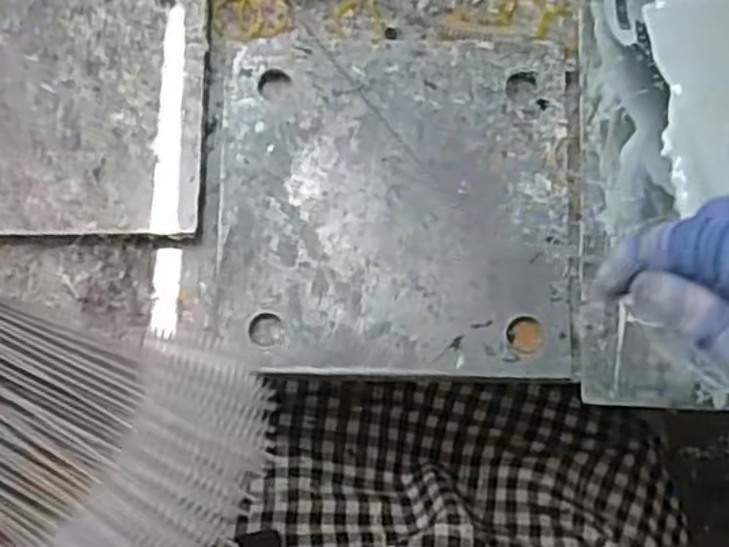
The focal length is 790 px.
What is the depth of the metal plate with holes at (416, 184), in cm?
44.6
